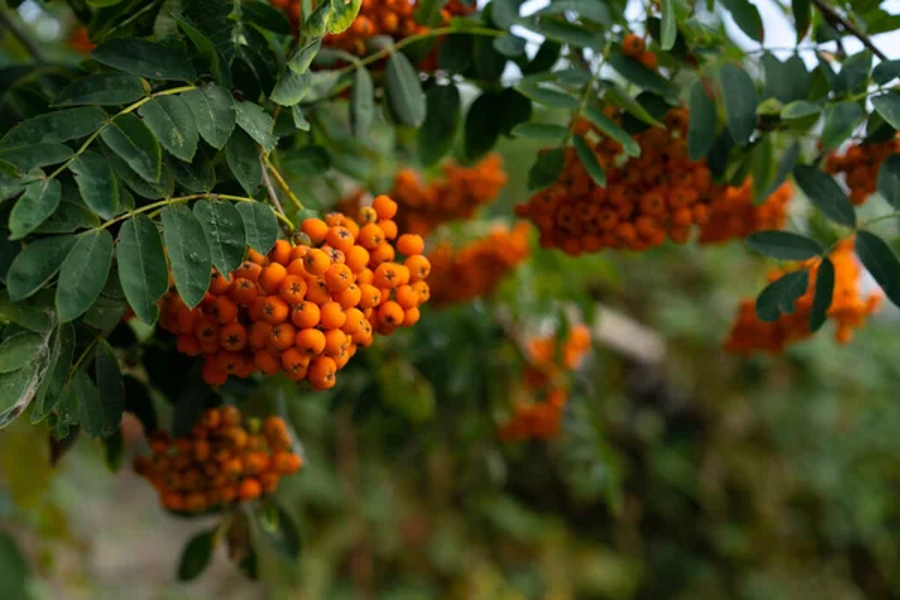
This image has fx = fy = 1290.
Please work out how wide the green leaf @ (141, 266) is. In meters, please.
=> 0.017 m
Could you tell me how long the blurred orange berry cluster @ (645, 195) is in the real world (meters)?
=> 0.122 m
Can you see whether the blurred orange berry cluster @ (645, 195) or the hanging berry bunch @ (308, 302) is farther from the camera?
=> The blurred orange berry cluster
The hanging berry bunch @ (308, 302), length end to end (meters)?
=> 0.093 m
